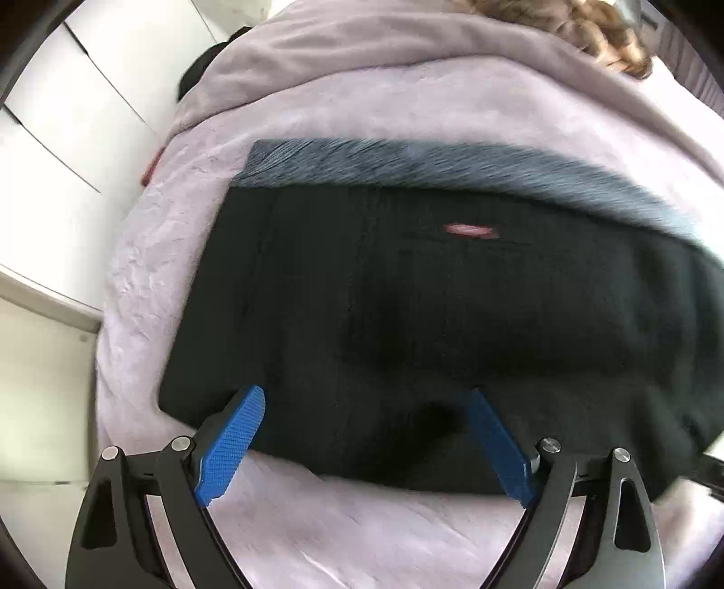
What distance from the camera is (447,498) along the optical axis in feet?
0.328

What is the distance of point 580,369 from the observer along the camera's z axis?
0.327ft

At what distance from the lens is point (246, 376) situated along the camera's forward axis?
128mm

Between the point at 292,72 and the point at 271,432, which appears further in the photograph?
the point at 292,72

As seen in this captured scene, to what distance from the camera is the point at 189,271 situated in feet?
0.567

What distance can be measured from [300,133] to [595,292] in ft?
0.780

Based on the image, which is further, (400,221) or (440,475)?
(400,221)

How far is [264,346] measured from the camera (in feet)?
0.429

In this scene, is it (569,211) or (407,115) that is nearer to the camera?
(569,211)

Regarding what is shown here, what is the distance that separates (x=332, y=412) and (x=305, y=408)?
0.013m

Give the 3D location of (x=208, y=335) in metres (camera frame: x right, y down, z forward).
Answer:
(-0.088, 0.016, 0.142)

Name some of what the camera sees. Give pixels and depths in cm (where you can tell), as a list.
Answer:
- pale lilac bedspread (343, 534): 10.3 cm
- small pink label (470, 231): 13.3 cm
- grey ribbed waistband (430, 163)
- black pants (430, 317): 12.3 cm

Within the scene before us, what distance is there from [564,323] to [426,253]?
77 millimetres

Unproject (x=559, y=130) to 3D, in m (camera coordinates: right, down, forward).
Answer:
(0.167, -0.150, 0.157)

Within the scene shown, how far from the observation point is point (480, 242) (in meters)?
0.130

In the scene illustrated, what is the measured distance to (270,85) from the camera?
234 mm

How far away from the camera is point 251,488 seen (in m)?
0.117
